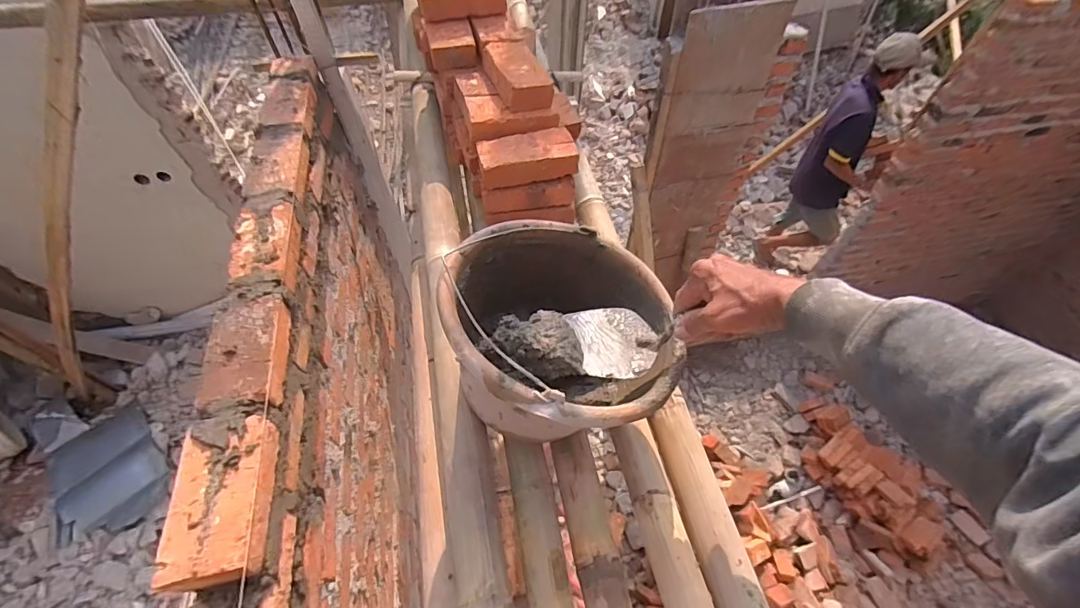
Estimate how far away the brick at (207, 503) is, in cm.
49.5
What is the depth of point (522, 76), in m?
0.784
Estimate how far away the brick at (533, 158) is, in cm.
76.2
